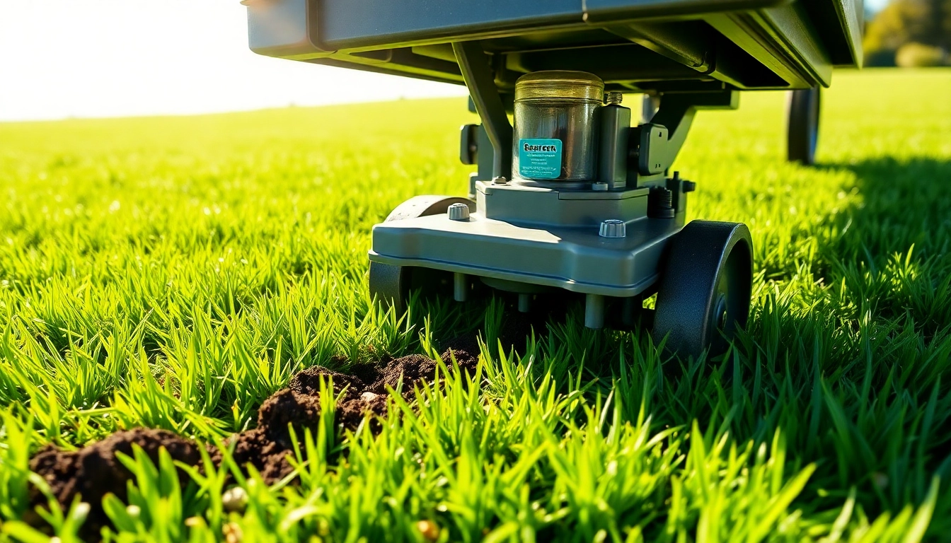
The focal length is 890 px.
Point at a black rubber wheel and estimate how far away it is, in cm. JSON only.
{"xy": [705, 288], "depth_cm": 71.7}
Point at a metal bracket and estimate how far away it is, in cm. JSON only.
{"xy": [487, 104], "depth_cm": 84.9}
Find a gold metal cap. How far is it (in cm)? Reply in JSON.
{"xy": [559, 85], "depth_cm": 78.9}
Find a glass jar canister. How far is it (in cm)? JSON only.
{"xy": [556, 126], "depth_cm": 79.6}
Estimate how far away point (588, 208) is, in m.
0.785
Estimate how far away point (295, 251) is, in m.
1.120
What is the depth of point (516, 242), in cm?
72.8
